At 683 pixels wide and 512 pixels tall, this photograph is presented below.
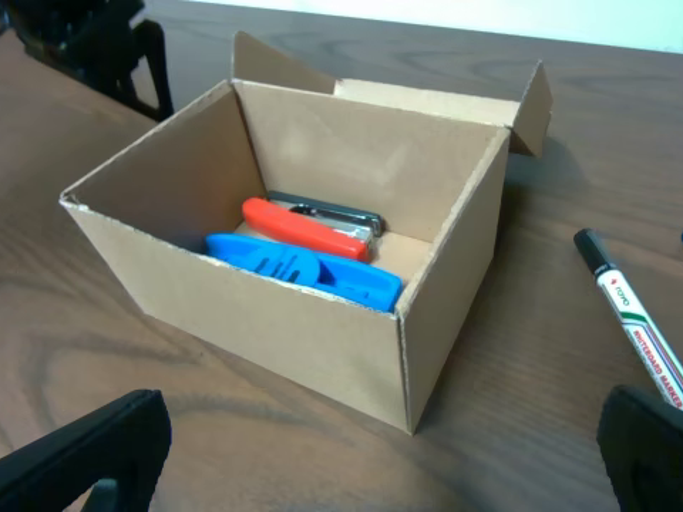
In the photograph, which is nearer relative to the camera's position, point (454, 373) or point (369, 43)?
point (454, 373)

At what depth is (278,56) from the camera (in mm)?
354

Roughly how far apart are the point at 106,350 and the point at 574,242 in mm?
307

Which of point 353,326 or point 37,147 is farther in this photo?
point 37,147

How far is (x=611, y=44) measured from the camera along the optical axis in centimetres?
49.6

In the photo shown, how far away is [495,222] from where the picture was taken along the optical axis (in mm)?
260

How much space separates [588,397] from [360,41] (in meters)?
0.510

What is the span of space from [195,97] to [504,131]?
0.410m

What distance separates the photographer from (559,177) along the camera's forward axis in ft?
1.141

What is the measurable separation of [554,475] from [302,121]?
0.800ft

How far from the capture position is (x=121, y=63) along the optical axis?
1.056ft

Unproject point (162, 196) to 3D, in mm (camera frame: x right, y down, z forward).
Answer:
(-107, -36, 287)

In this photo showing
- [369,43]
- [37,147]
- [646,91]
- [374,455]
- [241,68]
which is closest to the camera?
[374,455]

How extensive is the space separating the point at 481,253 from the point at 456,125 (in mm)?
71

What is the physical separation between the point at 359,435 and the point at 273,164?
20.2 cm

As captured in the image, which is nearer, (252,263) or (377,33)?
(252,263)

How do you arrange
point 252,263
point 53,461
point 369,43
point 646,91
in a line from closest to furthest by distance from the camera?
point 53,461, point 252,263, point 646,91, point 369,43

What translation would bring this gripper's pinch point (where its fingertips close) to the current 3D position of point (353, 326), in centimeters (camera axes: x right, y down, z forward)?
(-0.3, -0.8, 7.7)

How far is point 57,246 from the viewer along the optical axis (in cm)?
37.2

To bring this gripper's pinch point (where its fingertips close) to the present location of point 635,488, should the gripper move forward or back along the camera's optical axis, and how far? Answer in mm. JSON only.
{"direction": "back", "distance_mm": 17}

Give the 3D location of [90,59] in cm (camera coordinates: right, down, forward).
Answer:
(-15.9, -12.5, 30.4)

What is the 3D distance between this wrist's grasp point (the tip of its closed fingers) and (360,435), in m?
0.146

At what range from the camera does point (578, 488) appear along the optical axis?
196 millimetres

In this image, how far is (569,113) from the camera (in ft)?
1.344

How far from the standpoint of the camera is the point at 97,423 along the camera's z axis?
79 mm

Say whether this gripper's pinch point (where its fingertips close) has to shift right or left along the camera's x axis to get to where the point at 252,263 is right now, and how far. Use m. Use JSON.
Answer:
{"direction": "left", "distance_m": 0.060}

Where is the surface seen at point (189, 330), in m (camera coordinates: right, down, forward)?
(-0.091, 0.045, 0.287)
